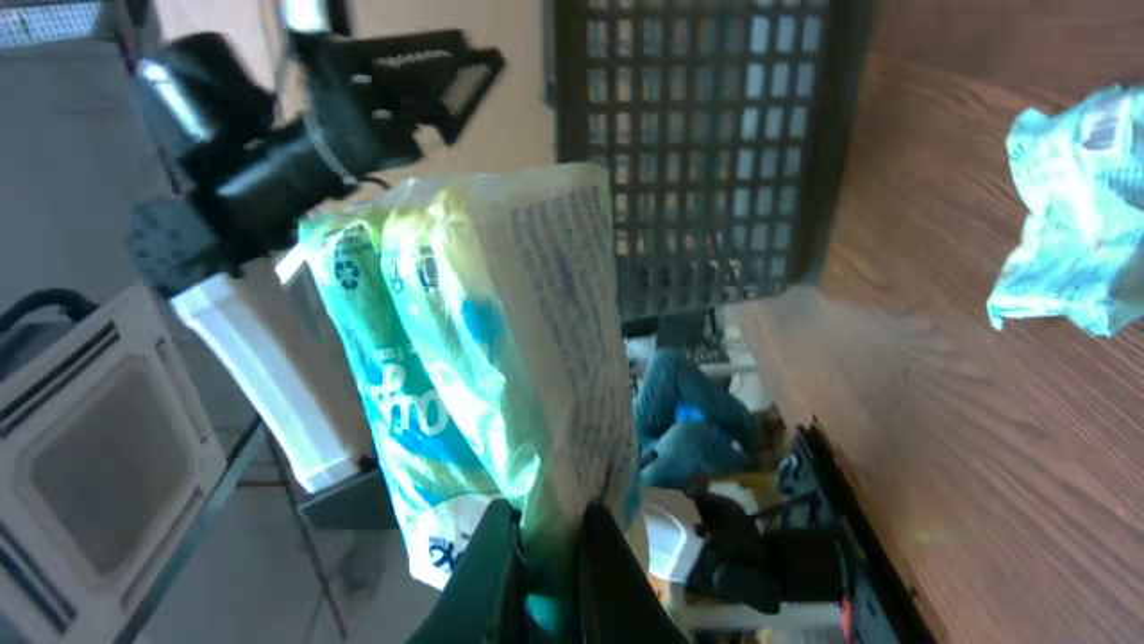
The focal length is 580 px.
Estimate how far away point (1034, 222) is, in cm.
29.0
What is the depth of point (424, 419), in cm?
9.3
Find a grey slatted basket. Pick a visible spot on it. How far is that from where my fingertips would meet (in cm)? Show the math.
Where the fingertips would meet: at (565, 532), depth ~ 9.5 cm
Grey slatted basket: at (708, 83), depth ~ 49.6 cm
Ahead = object depth - fingertip depth = 49.6 - 9.5 = 40.1 cm
Right of the fingertips ~ 12.2 cm
Down from the fingertips ~ -23.8 cm
Distance = sqrt(ahead**2 + right**2 + down**2) = sqrt(40.1**2 + 12.2**2 + (-23.8)**2) = 48.2 cm
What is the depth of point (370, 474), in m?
0.44
